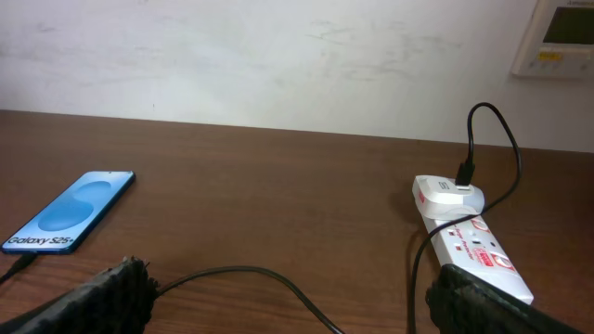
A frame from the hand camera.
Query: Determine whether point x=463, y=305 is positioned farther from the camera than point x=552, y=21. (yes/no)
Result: No.
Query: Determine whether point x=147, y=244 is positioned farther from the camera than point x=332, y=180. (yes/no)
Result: No.
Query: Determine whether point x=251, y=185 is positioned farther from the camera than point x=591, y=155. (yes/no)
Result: No.
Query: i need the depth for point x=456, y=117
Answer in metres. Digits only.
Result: 0.584
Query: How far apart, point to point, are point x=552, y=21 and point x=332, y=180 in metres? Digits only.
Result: 0.443
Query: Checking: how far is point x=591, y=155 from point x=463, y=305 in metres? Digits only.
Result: 0.742
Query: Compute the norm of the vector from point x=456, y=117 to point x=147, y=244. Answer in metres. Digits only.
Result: 0.571
